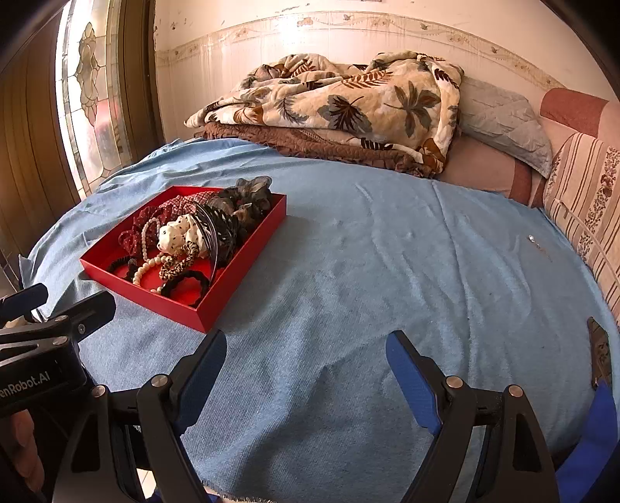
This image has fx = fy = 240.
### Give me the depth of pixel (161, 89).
Approx. 33.0 in.

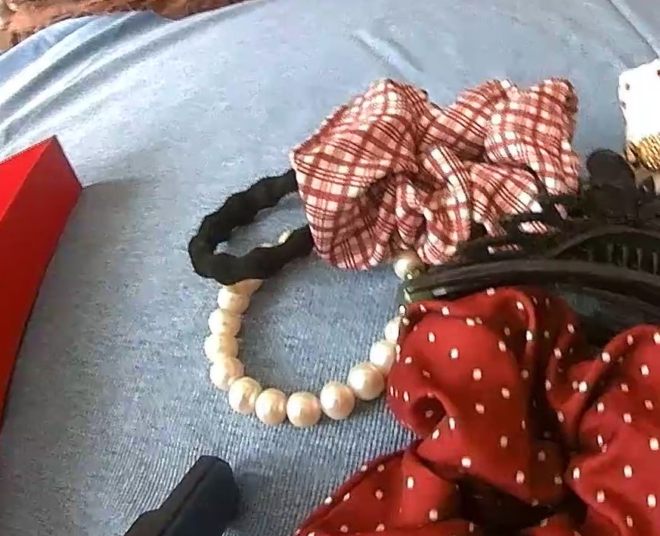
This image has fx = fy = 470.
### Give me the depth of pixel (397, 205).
Approx. 4.8 in.

